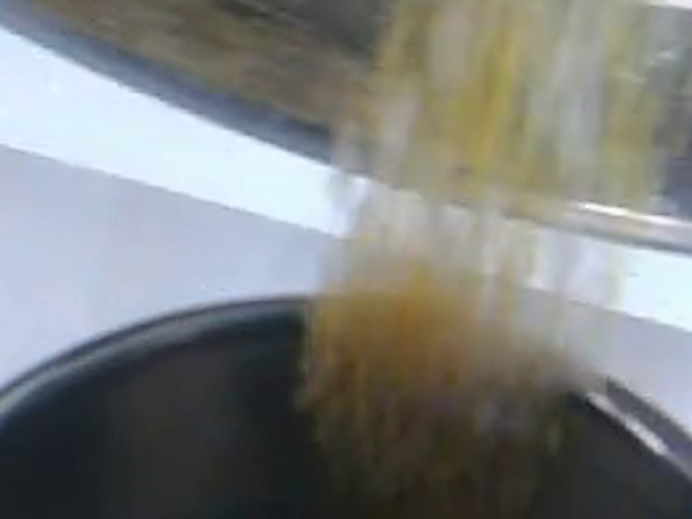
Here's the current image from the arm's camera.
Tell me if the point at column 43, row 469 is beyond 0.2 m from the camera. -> Nope
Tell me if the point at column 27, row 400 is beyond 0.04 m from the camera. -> Yep
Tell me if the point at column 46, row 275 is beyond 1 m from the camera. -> Nope
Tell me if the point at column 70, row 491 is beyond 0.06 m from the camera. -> Yep
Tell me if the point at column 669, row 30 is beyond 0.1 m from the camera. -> Yep
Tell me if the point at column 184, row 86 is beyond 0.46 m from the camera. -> Nope
